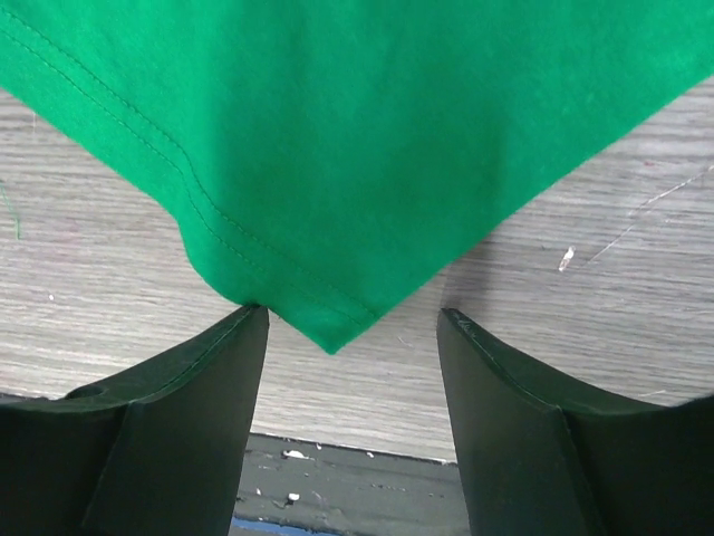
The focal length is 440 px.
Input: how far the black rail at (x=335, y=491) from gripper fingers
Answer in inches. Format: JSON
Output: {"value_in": 3.8}
